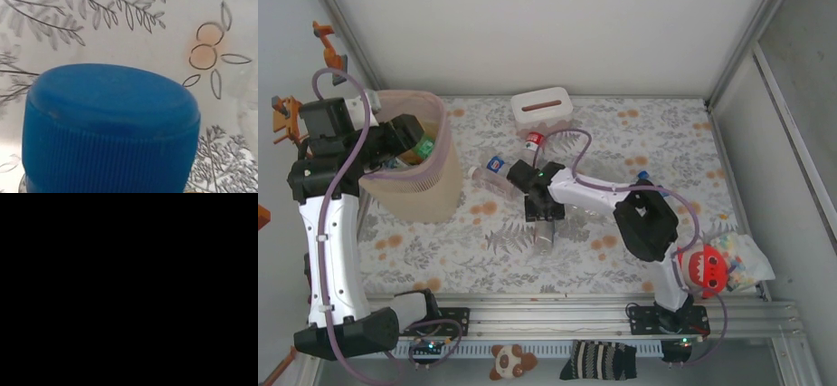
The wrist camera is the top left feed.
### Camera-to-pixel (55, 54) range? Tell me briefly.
The depth of pixel (55, 54) is 107 mm.

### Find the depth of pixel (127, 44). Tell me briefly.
In this image, the depth of pixel (127, 44) is roughly 108 mm.

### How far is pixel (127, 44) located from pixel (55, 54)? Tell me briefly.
Between pixel (127, 44) and pixel (55, 54), the distance is 25 mm.

